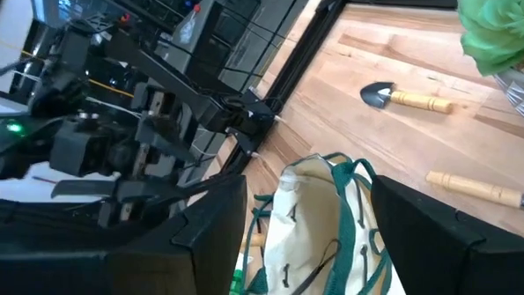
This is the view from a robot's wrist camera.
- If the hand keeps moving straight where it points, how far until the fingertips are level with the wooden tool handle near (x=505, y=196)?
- That'd be 15.7 cm.
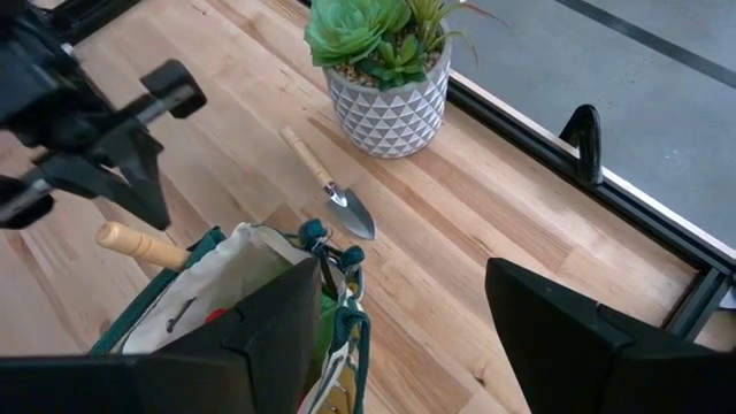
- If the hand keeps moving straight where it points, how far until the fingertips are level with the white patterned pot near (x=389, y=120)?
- That'd be 28.3 cm.
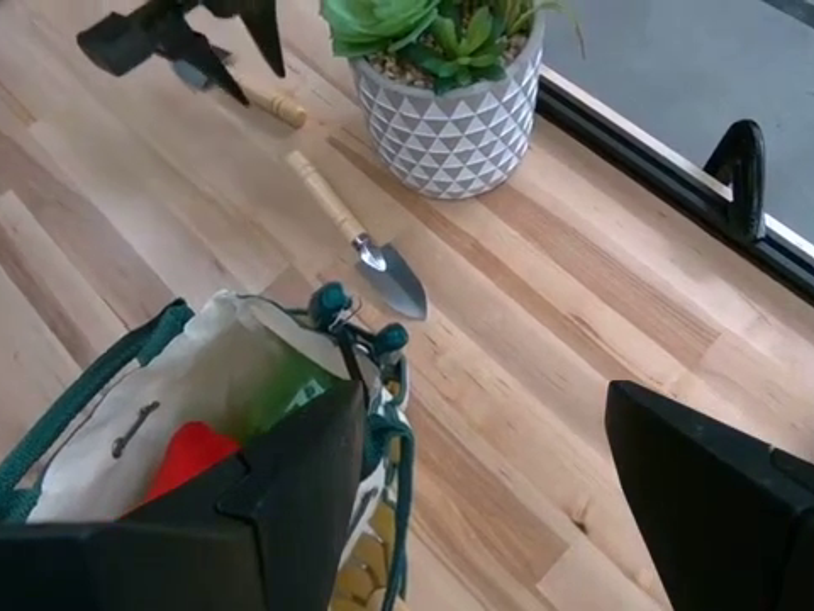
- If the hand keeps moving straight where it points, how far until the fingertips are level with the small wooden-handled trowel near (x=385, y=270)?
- That'd be 31.1 cm.
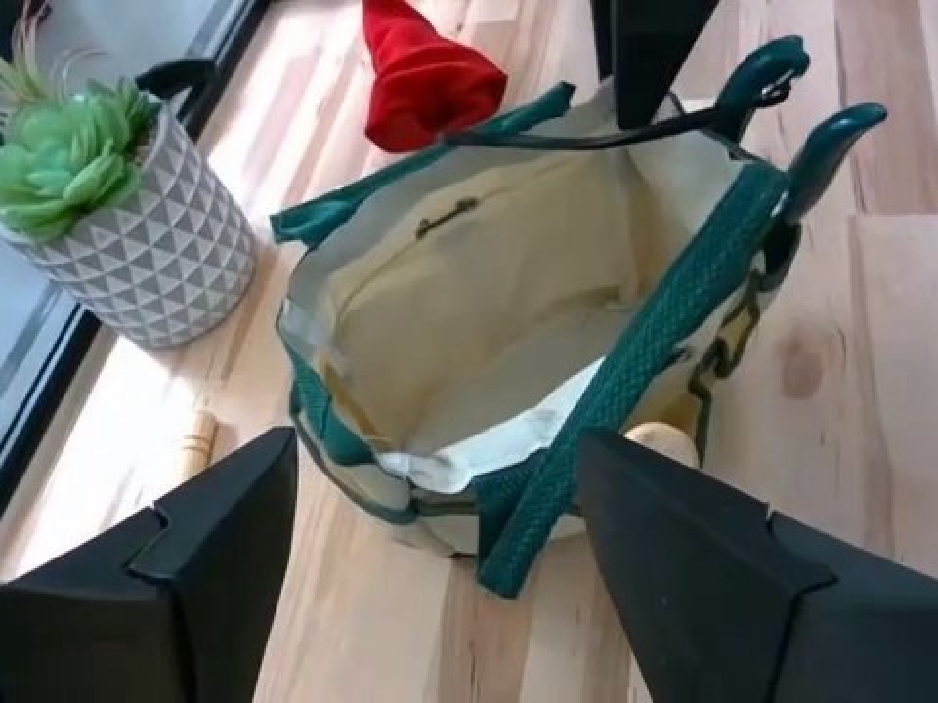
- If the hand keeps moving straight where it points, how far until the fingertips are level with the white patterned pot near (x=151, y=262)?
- That'd be 29.4 cm.
